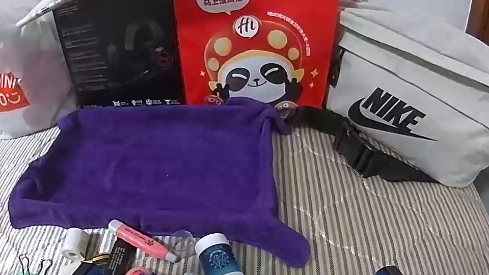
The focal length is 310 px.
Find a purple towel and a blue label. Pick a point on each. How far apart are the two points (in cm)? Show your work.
Purple towel: at (157, 169), depth ≈ 42.7 cm
Blue label: at (217, 258), depth ≈ 29.8 cm
Gap across the image ≈ 12.9 cm
Depth gap = 42.7 - 29.8 = 12.9 cm
Straight-line distance = √(gap across the image² + depth gap²) = √(12.9² + 12.9²) = 18.2 cm
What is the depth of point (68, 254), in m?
0.322
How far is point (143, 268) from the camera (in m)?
0.313
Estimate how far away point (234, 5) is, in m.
0.387
